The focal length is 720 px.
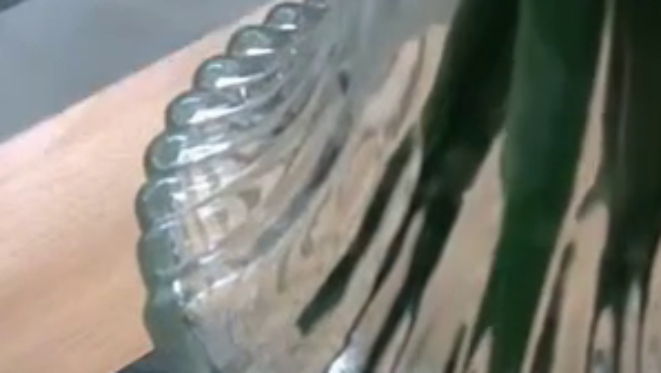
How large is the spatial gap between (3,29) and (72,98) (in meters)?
0.276

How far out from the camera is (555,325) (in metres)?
0.057

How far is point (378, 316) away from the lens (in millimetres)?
60

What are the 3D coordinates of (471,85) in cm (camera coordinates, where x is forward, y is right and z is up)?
(5.6, 1.1, 0.8)

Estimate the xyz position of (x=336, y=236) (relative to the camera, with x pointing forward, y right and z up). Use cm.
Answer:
(6.4, 0.1, -0.4)

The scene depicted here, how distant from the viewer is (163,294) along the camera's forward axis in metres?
0.070

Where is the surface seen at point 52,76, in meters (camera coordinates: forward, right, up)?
(1.599, -0.590, 0.231)

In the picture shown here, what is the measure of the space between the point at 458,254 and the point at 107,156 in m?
0.130

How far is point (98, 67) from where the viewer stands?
1.621m

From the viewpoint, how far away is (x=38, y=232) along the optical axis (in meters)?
0.159

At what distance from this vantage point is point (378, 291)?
6.1cm

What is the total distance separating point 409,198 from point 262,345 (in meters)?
0.018

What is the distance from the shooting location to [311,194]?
0.066m

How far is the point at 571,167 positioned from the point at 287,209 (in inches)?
1.02

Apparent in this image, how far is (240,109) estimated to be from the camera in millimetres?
77

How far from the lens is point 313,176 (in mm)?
66

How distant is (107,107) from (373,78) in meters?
0.133
